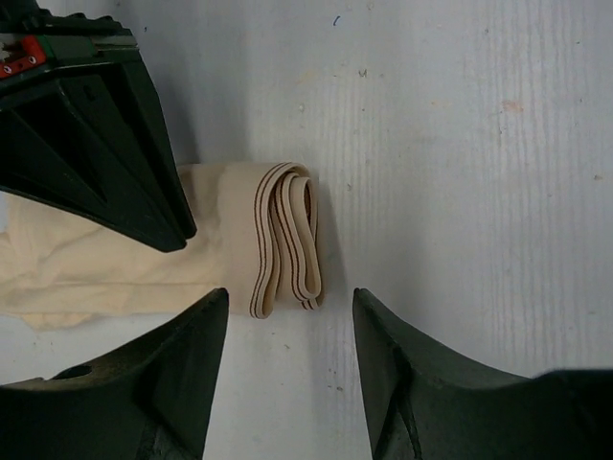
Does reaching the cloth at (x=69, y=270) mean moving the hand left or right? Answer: Left, I think.
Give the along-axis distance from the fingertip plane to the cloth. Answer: Approx. 5.9 cm.
